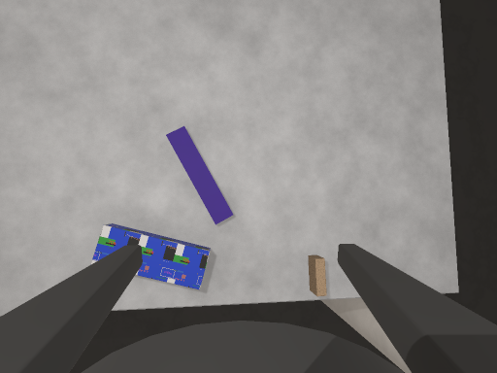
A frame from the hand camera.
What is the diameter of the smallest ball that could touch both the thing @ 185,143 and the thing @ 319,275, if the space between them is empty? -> 14 cm
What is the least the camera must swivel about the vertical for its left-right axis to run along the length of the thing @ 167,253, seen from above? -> 15 deg
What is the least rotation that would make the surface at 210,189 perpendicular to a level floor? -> 90 deg
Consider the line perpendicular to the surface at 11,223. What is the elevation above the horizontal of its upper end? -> 90 deg
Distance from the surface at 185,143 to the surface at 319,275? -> 29 cm
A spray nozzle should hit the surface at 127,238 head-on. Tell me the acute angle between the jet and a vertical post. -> 0 deg
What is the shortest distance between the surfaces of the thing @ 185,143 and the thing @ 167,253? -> 4 cm
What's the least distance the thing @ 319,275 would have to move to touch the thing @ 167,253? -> 16 cm
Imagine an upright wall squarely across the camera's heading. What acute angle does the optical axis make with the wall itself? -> 8 deg
